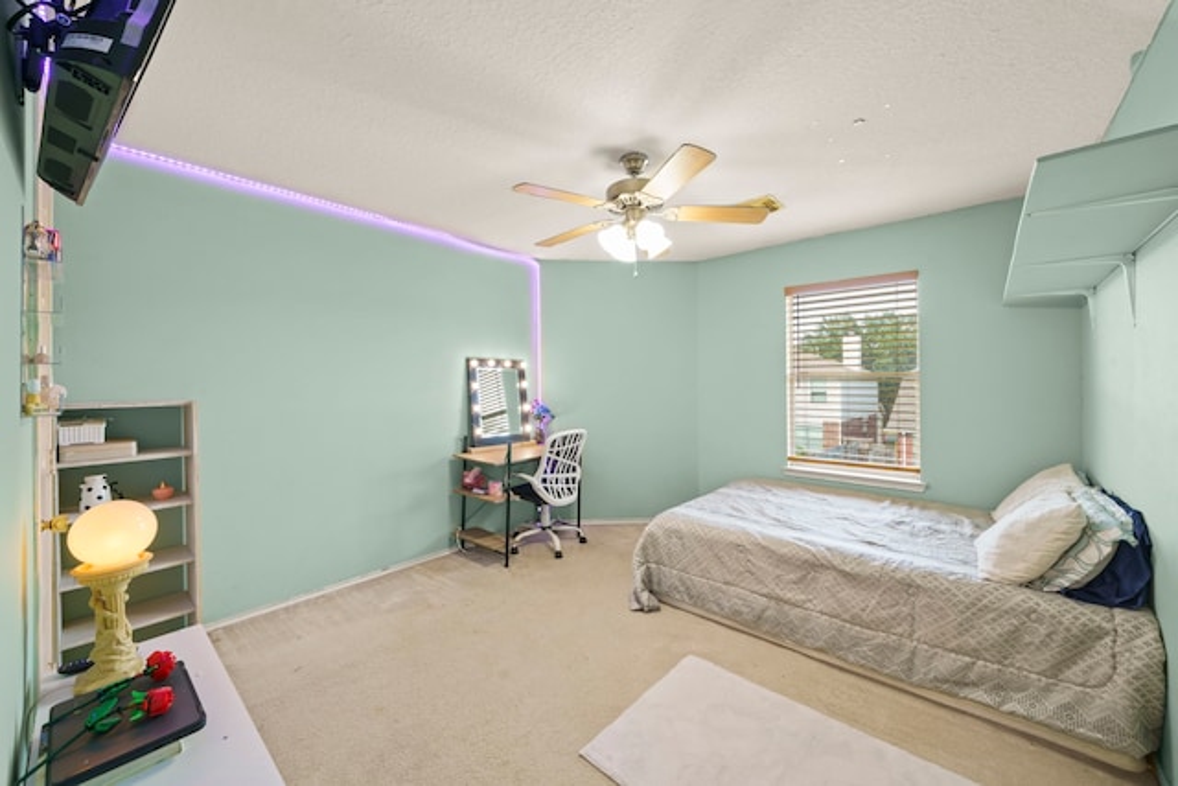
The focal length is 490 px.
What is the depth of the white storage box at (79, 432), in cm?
210.9
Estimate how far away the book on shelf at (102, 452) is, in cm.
210.7
